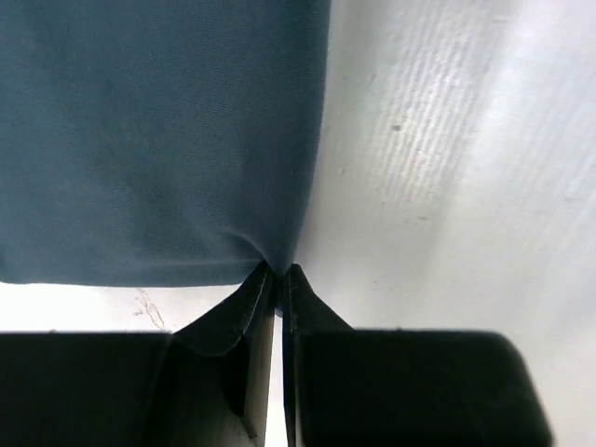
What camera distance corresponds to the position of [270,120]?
13.4 centimetres

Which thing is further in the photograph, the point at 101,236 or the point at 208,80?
the point at 101,236

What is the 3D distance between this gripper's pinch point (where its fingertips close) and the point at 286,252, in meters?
0.011

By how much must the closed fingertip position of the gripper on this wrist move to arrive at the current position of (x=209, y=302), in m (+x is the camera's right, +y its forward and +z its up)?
(-0.037, 0.032, -0.019)

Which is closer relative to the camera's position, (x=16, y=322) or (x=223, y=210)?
(x=223, y=210)

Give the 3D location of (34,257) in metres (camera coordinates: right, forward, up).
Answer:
(-0.123, 0.170, -0.013)

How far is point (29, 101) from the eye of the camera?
0.134 m

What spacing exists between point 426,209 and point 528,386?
0.124 m

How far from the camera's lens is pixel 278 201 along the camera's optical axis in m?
0.150

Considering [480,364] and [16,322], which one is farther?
[16,322]

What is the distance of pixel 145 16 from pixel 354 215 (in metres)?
0.103

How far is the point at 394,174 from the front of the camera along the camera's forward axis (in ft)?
0.467

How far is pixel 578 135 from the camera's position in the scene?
0.130 metres

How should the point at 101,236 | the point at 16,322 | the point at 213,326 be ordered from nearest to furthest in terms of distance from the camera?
the point at 213,326
the point at 101,236
the point at 16,322

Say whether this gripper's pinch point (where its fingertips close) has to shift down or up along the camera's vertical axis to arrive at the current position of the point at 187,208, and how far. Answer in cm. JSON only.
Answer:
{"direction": "up", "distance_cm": 2.6}

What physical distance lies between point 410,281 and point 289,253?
5.7cm

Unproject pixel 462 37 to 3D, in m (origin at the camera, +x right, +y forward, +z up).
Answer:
(0.055, 0.118, 0.063)

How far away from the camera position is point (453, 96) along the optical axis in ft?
0.418

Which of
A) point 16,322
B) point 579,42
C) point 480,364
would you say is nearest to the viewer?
point 480,364

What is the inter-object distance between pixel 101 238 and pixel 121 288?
0.105 ft

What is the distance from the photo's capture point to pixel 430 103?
0.129 meters

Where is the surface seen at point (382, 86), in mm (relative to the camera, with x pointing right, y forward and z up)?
(31, 128, 50)

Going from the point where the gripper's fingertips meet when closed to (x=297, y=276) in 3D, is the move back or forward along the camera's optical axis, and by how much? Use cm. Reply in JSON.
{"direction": "back", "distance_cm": 2.2}

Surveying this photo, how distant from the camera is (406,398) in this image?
1.20 inches

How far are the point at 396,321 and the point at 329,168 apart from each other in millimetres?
85

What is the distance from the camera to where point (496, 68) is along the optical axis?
0.400 ft
